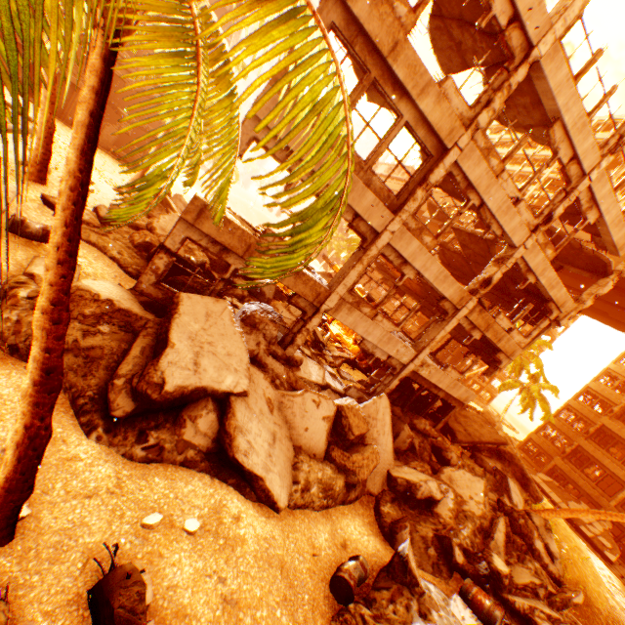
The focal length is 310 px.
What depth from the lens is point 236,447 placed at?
651 cm

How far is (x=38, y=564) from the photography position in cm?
399

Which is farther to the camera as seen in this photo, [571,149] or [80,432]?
[571,149]

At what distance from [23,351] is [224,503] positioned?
16.6ft

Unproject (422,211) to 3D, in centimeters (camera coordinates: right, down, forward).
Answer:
(1406, -1294, 4000)

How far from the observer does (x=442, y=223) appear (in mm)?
24938

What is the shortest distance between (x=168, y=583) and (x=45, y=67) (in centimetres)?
608

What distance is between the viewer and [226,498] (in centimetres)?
608

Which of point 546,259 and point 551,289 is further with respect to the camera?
point 551,289

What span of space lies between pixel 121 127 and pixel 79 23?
2991cm

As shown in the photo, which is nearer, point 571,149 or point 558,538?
point 571,149

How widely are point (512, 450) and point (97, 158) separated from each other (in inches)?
1299

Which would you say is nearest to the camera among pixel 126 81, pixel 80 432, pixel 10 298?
pixel 80 432

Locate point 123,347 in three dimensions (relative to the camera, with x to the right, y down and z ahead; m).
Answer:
(-4.31, 0.79, 7.12)

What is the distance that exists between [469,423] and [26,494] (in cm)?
1941

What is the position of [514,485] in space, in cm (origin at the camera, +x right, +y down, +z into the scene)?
(915, 787, 1418)

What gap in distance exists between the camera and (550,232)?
15.8m

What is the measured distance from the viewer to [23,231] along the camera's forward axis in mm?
8320

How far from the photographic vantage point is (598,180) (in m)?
11.2

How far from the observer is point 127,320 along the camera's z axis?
7.59 m

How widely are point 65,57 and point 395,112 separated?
8738 millimetres

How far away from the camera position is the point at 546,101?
9.50 m

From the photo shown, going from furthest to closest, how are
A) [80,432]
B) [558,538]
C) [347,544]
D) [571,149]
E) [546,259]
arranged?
1. [558,538]
2. [546,259]
3. [571,149]
4. [347,544]
5. [80,432]
